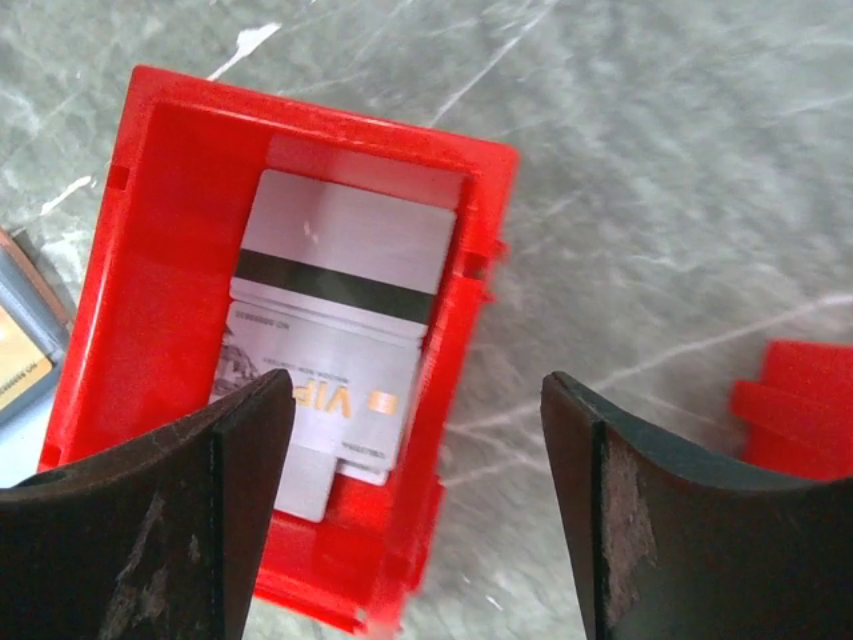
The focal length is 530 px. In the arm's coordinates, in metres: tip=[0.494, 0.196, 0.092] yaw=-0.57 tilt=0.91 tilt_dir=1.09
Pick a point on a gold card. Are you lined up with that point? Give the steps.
Gold card: pixel (24, 366)
Going straight down, the gripper lands at: (425, 375)
Offset right in the image ~ -0.191 m
Offset up in the image ~ -0.005 m
Image right, in the arm's axes = (cos(yaw), sin(yaw)) = (cos(-0.57), sin(-0.57)) = (0.842, -0.540)
Image up, in the arm's axes = (-sin(yaw), cos(yaw)) = (0.540, 0.842)
Move = offset right * image right + offset up * image up = -0.191 * (0.842, -0.540) + (-0.005) * (0.540, 0.842) = (-0.164, 0.099) m
Goal = tip + move = (0.494, 0.196) + (-0.164, 0.099) = (0.330, 0.295) m
Length of the move = sqrt((-0.164)**2 + 0.099**2) = 0.192 m
Lined up (within 0.02 m)? 0.192 >= 0.02, so no
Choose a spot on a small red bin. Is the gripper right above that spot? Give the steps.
Small red bin: pixel (196, 143)
Going straight down, the gripper lands at: (425, 375)
Offset right in the image ~ -0.080 m
Offset up in the image ~ 0.076 m
Image right, in the arm's axes = (cos(yaw), sin(yaw)) = (cos(-0.57), sin(-0.57)) = (0.842, -0.540)
Image up, in the arm's axes = (-sin(yaw), cos(yaw)) = (0.540, 0.842)
Move = offset right * image right + offset up * image up = -0.080 * (0.842, -0.540) + 0.076 * (0.540, 0.842) = (-0.026, 0.107) m
Goal = tip + move = (0.494, 0.196) + (-0.026, 0.107) = (0.468, 0.303) m
Length of the move = sqrt((-0.026)**2 + 0.107**2) = 0.110 m
Lined up (within 0.02 m)? 0.110 >= 0.02, so no
